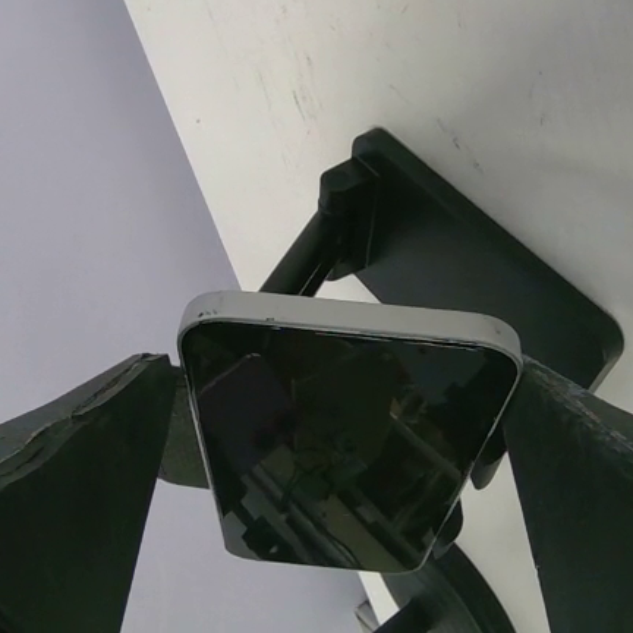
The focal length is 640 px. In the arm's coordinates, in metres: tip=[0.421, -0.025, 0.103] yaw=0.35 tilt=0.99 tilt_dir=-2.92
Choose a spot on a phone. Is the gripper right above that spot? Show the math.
Phone: at (350, 394)
Where the gripper would land: (333, 365)
Gap right in the picture ~ 0.013 m
Gap up in the picture ~ 0.006 m, ignoring height (the point only appears below the landing spot because of the viewpoint)
Picture right, in the arm's axes = (cos(yaw), sin(yaw)) = (cos(0.35), sin(0.35)) = (0.939, 0.343)
Picture up, in the arm's axes = (-sin(yaw), cos(yaw)) = (-0.343, 0.939)
Move = gap right * picture right + gap up * picture up = 0.013 * (0.939, 0.343) + 0.006 * (-0.343, 0.939) = (0.010, 0.010) m
New position = tip + move = (0.421, -0.025) + (0.010, 0.010) = (0.431, -0.015) m
Length of the move = sqrt(0.010**2 + 0.010**2) = 0.014 m
Lined up (within 0.02 m)? 0.014 < 0.02, so yes
